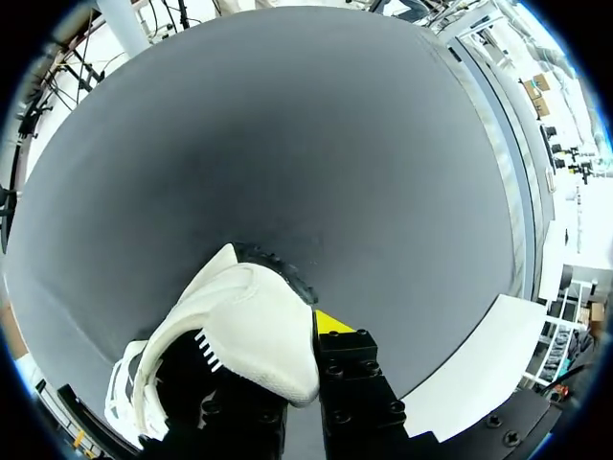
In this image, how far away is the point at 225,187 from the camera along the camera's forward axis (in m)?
0.17

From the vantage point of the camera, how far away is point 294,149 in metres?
0.18

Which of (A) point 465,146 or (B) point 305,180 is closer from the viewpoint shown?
(B) point 305,180

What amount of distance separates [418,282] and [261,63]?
322mm

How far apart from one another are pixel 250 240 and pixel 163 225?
8.7cm

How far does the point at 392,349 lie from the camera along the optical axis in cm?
21.0

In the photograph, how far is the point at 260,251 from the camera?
6.88 inches

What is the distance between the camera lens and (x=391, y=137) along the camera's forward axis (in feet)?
0.67

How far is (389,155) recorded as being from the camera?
0.663 ft

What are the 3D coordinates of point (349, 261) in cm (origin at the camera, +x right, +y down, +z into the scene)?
(4.3, 2.5, 19.3)

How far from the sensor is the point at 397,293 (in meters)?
0.21

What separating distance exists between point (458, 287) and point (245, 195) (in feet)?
1.03

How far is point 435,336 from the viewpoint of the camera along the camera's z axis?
22.8 centimetres

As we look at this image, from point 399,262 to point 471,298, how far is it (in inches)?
7.87

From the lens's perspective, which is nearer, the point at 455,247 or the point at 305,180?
the point at 305,180

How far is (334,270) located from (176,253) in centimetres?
15.1

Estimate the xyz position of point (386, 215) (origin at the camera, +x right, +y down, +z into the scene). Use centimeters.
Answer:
(8.6, -2.1, 20.2)

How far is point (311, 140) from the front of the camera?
18.3 cm

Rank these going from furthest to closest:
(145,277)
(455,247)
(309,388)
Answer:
1. (455,247)
2. (145,277)
3. (309,388)

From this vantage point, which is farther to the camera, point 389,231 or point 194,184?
point 389,231

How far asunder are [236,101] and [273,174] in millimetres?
93

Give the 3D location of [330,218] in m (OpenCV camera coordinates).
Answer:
(0.025, -0.016, 0.189)

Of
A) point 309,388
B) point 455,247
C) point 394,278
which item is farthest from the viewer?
point 455,247
